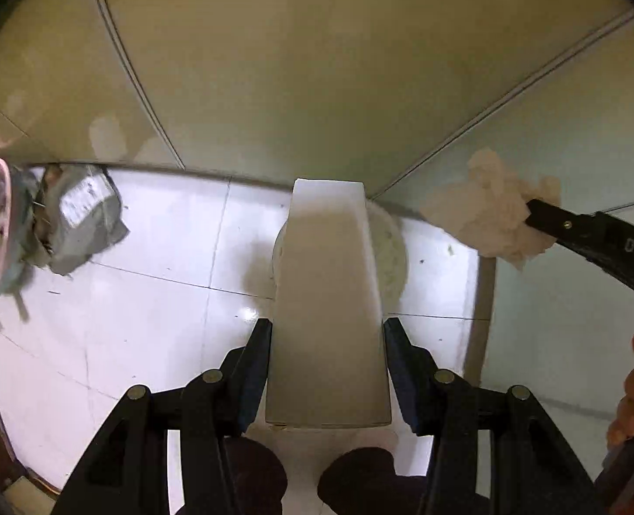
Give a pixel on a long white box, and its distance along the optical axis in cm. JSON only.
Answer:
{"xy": [329, 300], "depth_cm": 12.6}

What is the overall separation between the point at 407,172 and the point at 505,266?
0.353m

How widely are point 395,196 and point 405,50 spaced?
1.031ft

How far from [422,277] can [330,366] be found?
0.497 meters

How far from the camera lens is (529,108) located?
0.515 ft

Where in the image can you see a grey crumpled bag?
[84,221]

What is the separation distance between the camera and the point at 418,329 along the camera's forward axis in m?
0.536

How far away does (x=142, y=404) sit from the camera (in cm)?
5.9

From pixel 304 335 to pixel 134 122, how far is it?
0.363m

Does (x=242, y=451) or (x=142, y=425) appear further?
(x=242, y=451)

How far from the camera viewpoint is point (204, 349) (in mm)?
450

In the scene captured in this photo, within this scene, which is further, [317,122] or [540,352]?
[540,352]

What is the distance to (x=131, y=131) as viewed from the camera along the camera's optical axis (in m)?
0.290

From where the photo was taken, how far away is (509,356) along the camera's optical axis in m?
0.430

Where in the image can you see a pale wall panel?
[569,304]

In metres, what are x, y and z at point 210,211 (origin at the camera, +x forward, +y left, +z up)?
(0.478, 0.202, 0.087)

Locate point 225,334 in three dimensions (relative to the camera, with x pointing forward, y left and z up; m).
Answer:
(0.460, 0.168, -0.141)

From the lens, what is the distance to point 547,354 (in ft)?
1.084

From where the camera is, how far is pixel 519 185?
0.122 m

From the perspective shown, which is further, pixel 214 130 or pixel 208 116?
pixel 214 130
